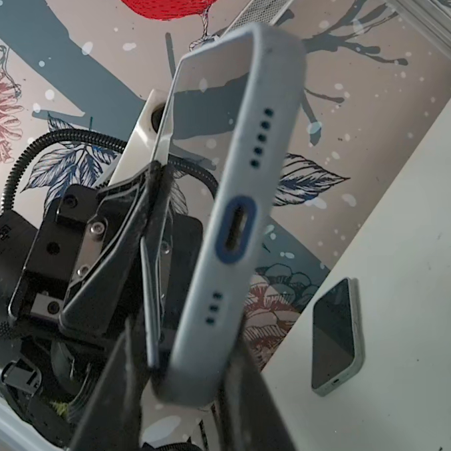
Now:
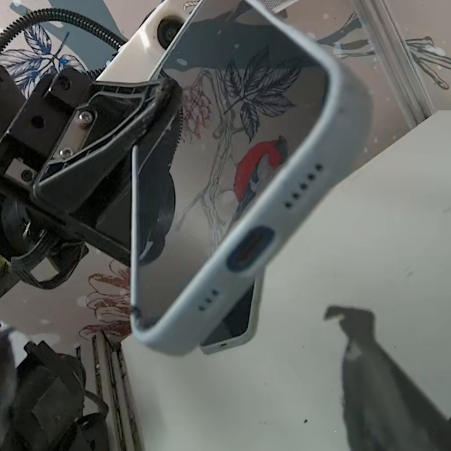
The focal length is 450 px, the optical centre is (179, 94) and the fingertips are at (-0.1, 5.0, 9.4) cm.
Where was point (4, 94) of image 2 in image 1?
[17, 238]
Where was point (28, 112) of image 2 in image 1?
[41, 241]
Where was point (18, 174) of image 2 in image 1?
[44, 309]
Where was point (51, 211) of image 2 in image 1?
[85, 338]
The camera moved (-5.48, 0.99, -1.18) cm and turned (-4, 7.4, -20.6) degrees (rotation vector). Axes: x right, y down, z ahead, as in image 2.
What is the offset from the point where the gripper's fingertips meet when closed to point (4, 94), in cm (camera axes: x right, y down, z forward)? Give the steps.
Same point in image 1: (17, 238)
Lens distortion: small
Corrected for the turn = (17, 238) rotated by (4, -7.4, 20.6) degrees = (-86, 133)
Parallax in x = -86 − 4 = -90 px
Pixels from centre = -86 − 179 = -265 px
Depth = (focal length × move right − pixels from centre × move ahead) ÷ parallax = (450 × (-5.48) − (-265) × (-1.18)) ÷ (-90) = (-2466 − 312.7) ÷ (-90) = -2778.7 ÷ (-90) = 30.9 cm
Right of the camera = (x − centre x) × depth ÷ focal length = (4 − 179) × 30.9 ÷ 450 = -12.0 cm
Down from the camera = (y − centre y) × depth ÷ focal length = (94 − 94) × 30.9 ÷ 450 = 0.0 cm
Offset = (right, down, depth) − fingertips = (-12.0, 0.0, 30.9) − (-0.1, 5.0, 9.4) = (-11.9, -5.0, 21.5) cm
If I closed now, would that point be between the fingertips? no
